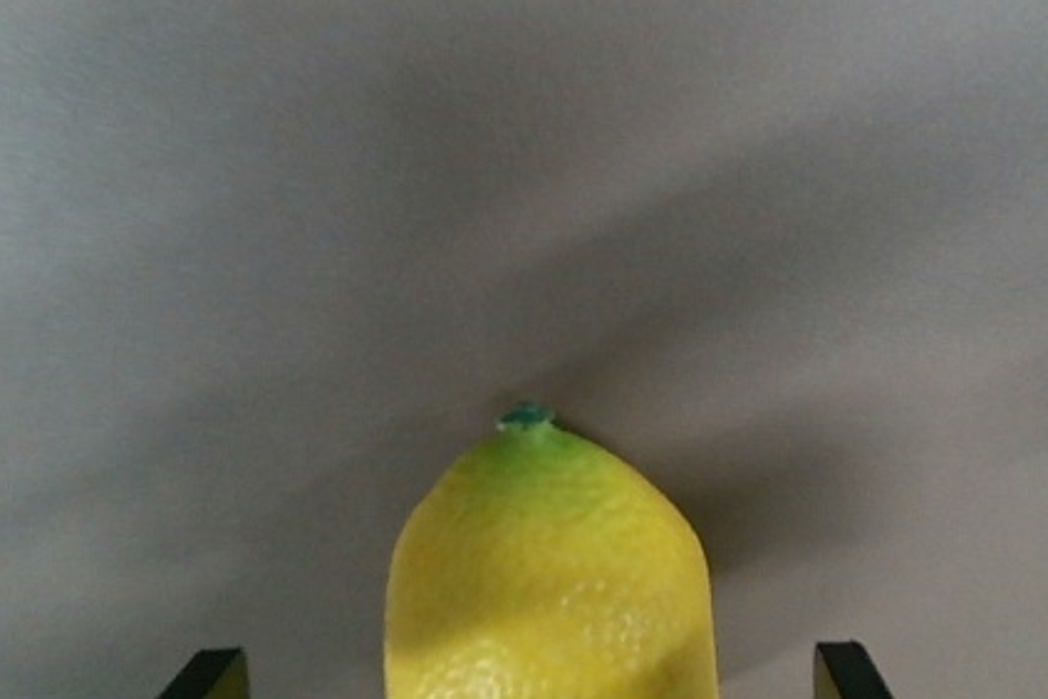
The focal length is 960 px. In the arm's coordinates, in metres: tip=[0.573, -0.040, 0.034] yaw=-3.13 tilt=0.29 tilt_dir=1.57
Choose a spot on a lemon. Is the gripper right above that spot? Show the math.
Lemon: pixel (551, 670)
Where the gripper would land: (535, 657)
Error right in the picture ≈ 0.003 m
Error up in the picture ≈ 0.006 m
Picture right, in the arm's axes = (cos(yaw), sin(yaw)) = (cos(-3.13), sin(-3.13)) = (-1.000, -0.012)
Picture up, in the arm's axes = (-sin(yaw), cos(yaw)) = (0.012, -1.000)
Move = error right × picture right + error up × picture up = 0.003 × (-1.000, -0.012) + 0.006 × (0.012, -1.000) = (-0.003, -0.006) m
New position = tip + move = (0.573, -0.040) + (-0.003, -0.006) = (0.570, -0.046) m
Length of the move = √((-0.003)² + (-0.006)²) = 0.007 m
Lined up (within 0.02 m)? 0.007 < 0.02, so yes
